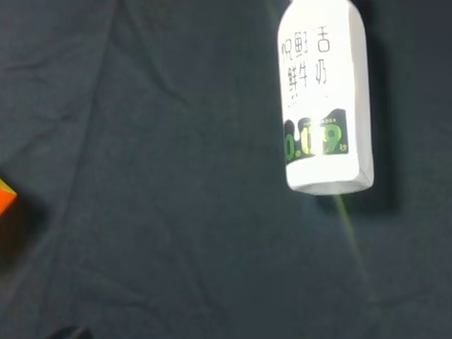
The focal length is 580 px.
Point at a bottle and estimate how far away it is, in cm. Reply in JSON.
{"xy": [324, 94], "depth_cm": 35.2}
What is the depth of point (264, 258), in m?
0.38
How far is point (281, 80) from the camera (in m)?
0.37
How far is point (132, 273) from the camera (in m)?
0.38
